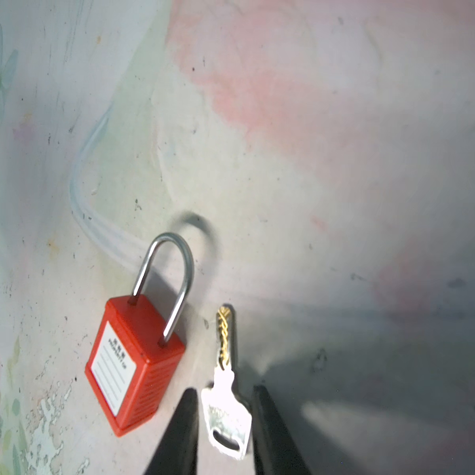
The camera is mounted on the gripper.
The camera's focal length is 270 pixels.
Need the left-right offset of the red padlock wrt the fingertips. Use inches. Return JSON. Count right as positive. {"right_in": -1.3}
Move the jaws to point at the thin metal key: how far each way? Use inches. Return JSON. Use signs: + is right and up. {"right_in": 0.1, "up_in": -0.4}
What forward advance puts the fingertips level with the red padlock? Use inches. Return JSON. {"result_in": 0.8}
